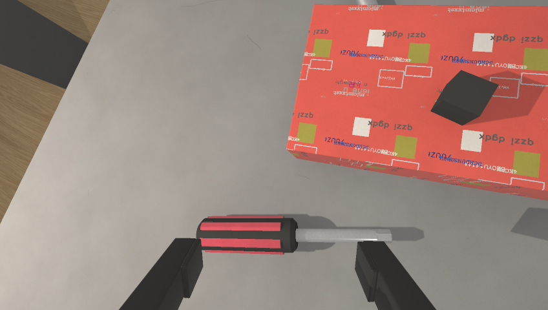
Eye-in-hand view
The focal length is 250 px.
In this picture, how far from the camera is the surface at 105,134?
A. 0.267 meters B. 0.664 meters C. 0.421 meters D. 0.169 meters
A
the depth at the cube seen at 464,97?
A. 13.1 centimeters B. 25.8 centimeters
A
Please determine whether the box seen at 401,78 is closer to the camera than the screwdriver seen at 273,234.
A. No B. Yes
B
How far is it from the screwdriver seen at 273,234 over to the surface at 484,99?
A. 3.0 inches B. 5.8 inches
B
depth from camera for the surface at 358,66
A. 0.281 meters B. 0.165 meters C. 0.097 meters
B
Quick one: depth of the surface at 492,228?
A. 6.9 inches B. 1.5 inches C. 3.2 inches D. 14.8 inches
A
